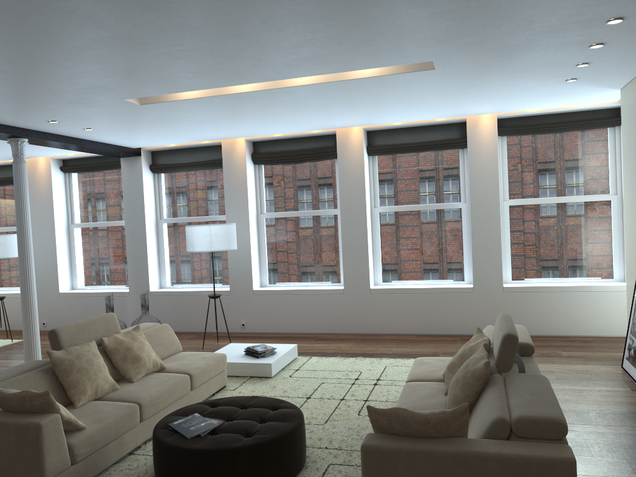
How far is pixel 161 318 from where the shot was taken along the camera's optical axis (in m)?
9.01

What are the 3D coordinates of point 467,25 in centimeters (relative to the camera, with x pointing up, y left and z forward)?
(146, -103, 377)

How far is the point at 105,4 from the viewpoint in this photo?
3.11 m

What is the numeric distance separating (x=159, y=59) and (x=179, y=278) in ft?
18.4

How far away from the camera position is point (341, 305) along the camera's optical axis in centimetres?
816

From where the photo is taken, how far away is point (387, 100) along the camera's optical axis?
612 cm

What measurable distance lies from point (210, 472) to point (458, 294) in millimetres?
5102

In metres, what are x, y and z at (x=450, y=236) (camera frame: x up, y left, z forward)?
(0.03, -1.93, 8.01)

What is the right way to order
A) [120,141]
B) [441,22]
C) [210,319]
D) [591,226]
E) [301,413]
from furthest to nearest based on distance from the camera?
1. [210,319]
2. [120,141]
3. [591,226]
4. [301,413]
5. [441,22]

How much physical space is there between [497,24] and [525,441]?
2692 mm

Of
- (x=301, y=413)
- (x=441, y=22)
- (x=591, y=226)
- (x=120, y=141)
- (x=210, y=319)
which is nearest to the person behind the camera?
(x=441, y=22)

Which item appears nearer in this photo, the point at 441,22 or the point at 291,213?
the point at 441,22

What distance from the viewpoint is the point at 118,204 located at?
31.4 feet

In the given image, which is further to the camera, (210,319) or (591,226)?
(210,319)

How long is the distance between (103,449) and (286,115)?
425 centimetres

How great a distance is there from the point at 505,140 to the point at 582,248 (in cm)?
181

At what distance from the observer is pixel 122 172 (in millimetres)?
9085

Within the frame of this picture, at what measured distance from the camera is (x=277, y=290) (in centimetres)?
842

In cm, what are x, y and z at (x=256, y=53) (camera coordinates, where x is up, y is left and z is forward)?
(139, 46, 414)

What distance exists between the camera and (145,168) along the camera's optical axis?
9050mm

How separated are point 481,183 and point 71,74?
5263mm

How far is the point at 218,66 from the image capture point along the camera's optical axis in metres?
4.43

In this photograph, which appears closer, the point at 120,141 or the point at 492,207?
the point at 492,207
